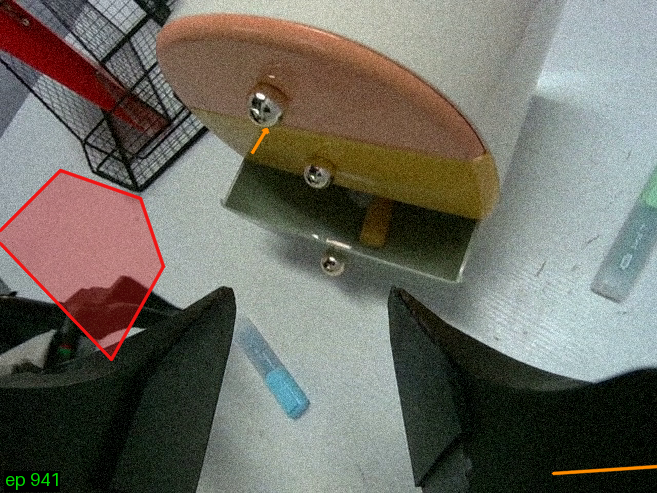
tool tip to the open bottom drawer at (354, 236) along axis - 168 millimetres
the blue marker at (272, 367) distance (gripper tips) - 262 millimetres
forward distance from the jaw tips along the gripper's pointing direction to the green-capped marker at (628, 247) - 115 millimetres
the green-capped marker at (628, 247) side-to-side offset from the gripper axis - right by 235 millimetres
